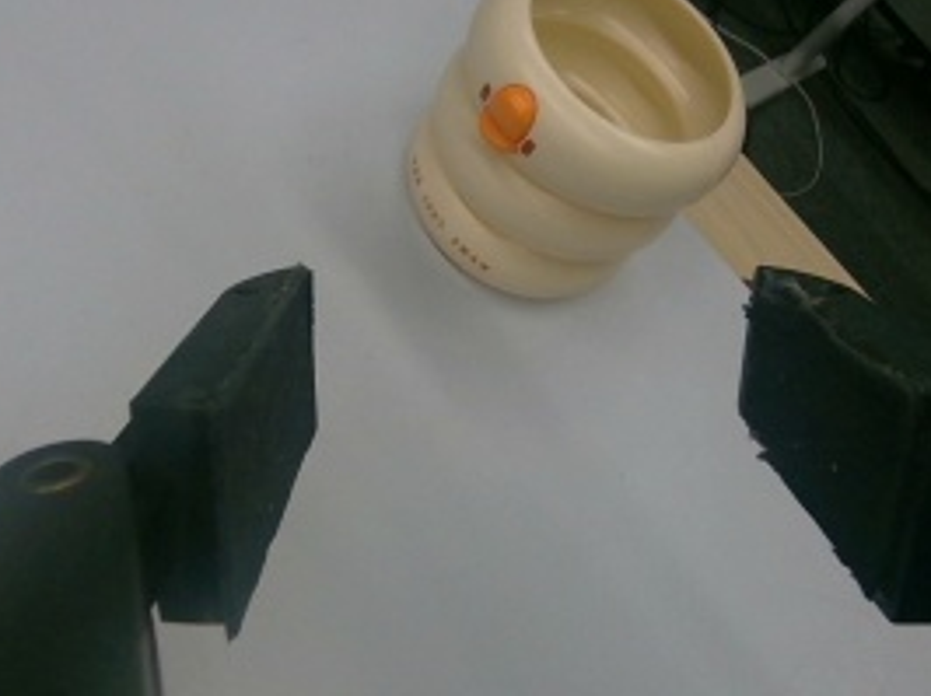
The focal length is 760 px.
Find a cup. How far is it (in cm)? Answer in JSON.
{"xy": [579, 120], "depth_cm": 22.9}
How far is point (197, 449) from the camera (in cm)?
6.7
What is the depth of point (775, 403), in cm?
9.1
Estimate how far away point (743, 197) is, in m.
0.423
